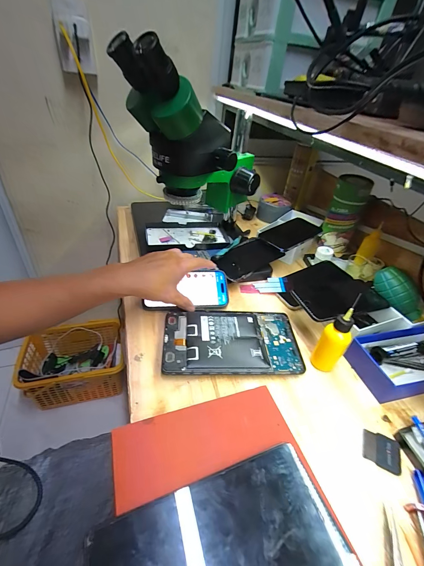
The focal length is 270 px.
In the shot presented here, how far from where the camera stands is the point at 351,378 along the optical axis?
1.273ft

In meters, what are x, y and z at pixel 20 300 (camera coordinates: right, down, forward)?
(-0.244, 0.022, 0.344)

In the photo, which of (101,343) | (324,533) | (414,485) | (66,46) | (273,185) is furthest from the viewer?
(101,343)

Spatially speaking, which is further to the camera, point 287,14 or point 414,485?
point 287,14

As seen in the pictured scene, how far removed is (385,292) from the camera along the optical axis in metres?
0.456

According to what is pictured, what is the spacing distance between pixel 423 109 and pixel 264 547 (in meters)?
0.443

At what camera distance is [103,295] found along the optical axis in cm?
36.5

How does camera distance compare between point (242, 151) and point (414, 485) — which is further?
point (242, 151)

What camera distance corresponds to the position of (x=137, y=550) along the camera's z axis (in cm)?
22.3

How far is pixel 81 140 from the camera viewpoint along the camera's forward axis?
0.710 metres

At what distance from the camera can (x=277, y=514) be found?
248 millimetres

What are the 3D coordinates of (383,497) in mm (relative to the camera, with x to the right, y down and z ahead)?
(176, 220, 278)

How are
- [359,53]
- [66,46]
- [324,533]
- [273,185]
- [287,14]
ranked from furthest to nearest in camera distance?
[273,185]
[66,46]
[287,14]
[359,53]
[324,533]

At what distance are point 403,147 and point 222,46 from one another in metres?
0.616

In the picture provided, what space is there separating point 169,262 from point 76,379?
735 mm

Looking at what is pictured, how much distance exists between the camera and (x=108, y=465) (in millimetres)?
364

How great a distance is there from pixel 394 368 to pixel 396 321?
73 mm

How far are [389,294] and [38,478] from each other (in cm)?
58.7

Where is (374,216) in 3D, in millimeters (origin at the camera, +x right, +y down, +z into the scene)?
(371, -153, 618)

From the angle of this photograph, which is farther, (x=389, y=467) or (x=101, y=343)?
(x=101, y=343)

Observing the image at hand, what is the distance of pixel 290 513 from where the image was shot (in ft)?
0.816

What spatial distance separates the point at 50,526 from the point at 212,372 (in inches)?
10.26

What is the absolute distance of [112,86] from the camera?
678mm
